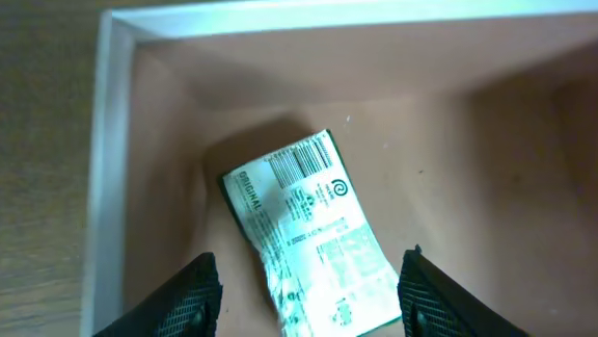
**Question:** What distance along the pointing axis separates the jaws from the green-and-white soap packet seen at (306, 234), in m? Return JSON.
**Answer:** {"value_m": 0.044}

